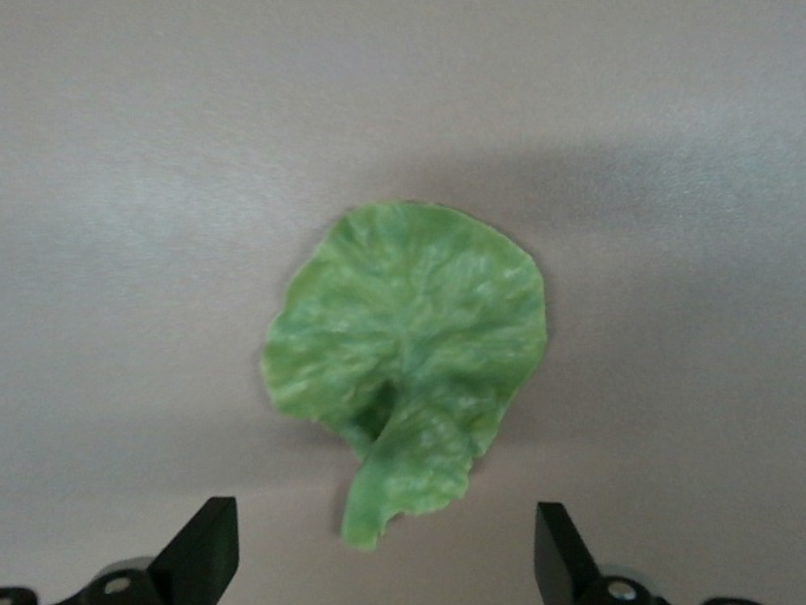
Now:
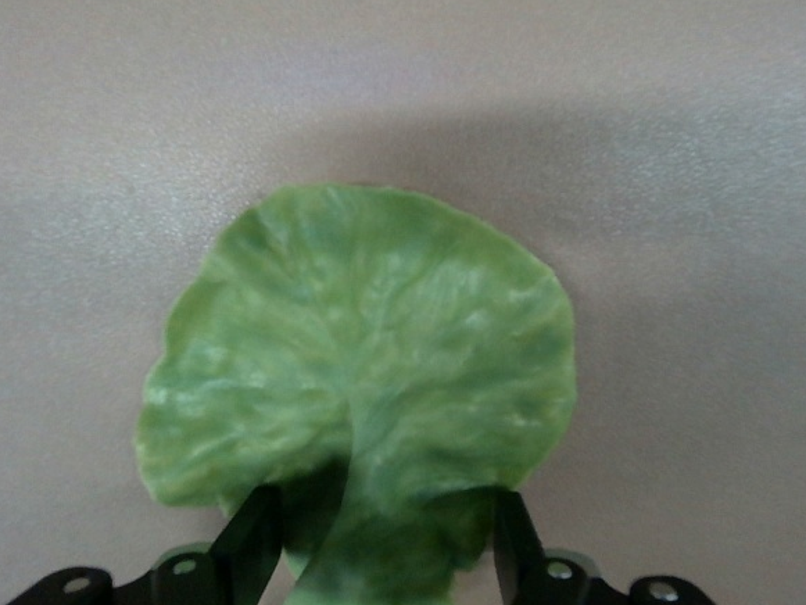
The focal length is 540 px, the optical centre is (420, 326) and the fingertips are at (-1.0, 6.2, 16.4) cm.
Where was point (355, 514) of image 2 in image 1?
[404, 411]
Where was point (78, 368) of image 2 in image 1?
[225, 318]
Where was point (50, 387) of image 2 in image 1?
[206, 330]
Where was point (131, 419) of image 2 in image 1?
[257, 351]
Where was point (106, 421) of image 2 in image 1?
[240, 352]
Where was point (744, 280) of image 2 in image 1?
[656, 265]
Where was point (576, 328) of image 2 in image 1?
[546, 294]
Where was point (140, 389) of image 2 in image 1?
[264, 332]
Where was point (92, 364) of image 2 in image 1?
[234, 315]
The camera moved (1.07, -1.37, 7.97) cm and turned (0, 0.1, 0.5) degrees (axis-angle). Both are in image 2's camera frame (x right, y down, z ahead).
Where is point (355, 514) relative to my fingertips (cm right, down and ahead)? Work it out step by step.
Match in image 1: (404, 411)
Lens distortion: small
With the camera's turn undone = (404, 411) rotated by (0, -0.1, -0.5) degrees = (404, 411)
Disparity in y = 411 - 514 = -103 px
Pixels from centre = 411 - 326 = 85 px
Depth = (focal length * move down - pixels from centre * move ahead) / disparity = (540 * (-1.37) - 85 * 7.97) / (-103) = (-739.8 - 677.45) / (-103) = -1417.25 / (-103) = 13.8 cm
Right of the camera = (x - centre x) * depth / focal length = (355 - 420) * 13.8 / 540 = -1.7 cm
Down from the camera = (y - centre y) * depth / focal length = (514 - 326) * 13.8 / 540 = 4.8 cm
Offset = (right, down, depth) - fingertips = (-1.7, 4.8, 13.8) - (-1.0, 6.2, 16.4) = (-0.7, -1.4, -2.6) cm
If I closed now, would that point be between the fingertips? maybe
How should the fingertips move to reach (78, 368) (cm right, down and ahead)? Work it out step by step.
Match in image 1: (225, 318)
Lens distortion: small
With the camera's turn undone = (225, 318) rotated by (0, -0.1, -0.5) degrees = (224, 320)
Disparity in x = 224 - 78 = 146 px
Pixels from centre = 224 - 420 = -196 px
Depth = (focal length * move right - pixels from centre * move ahead) / disparity = (540 * 1.07 - (-196) * 7.97) / 146 = (577.8 - (-1562.12)) / 146 = 2139.92 / 146 = 14.7 cm
Right of the camera = (x - centre x) * depth / focal length = (78 - 420) * 14.7 / 540 = -9.3 cm
Down from the camera = (y - centre y) * depth / focal length = (368 - 326) * 14.7 / 540 = 1.1 cm
Offset = (right, down, depth) - fingertips = (-9.3, 1.1, 14.7) - (-1.0, 6.2, 16.4) = (-8.3, -5.1, -1.7) cm
If I closed now, would that point be between the fingertips? no
